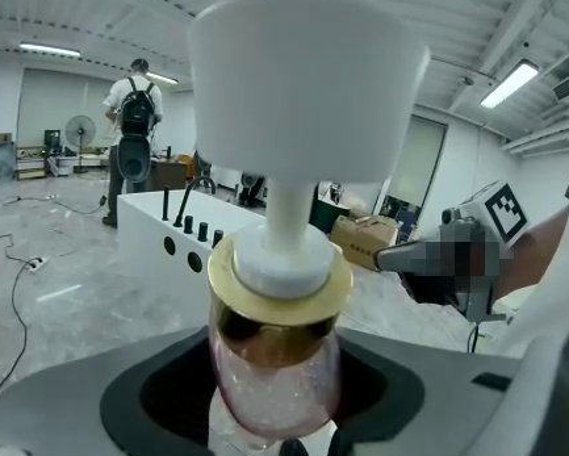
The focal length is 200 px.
Operator: How far off is the point at (x=197, y=279) from whoever took this picture?
(A) 92 cm
(B) 48 cm
(C) 25 cm
Robot: (A) 92 cm
Operator: Give me the range from the camera to the point at (x=75, y=205).
(A) 111 cm
(B) 183 cm
Robot: (B) 183 cm
Operator: I want to know how far the point at (x=227, y=187) is from the camera.
(A) 277 cm
(B) 486 cm
Robot: (B) 486 cm
